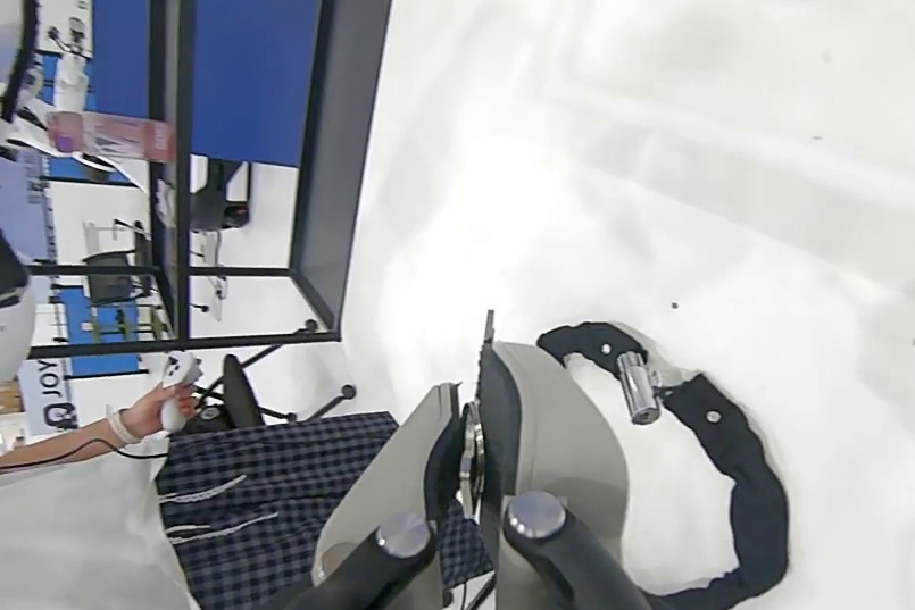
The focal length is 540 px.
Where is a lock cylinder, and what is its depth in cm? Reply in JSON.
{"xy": [637, 387], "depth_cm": 35.5}
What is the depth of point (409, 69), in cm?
57.6
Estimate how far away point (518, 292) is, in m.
0.478
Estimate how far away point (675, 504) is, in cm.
37.2
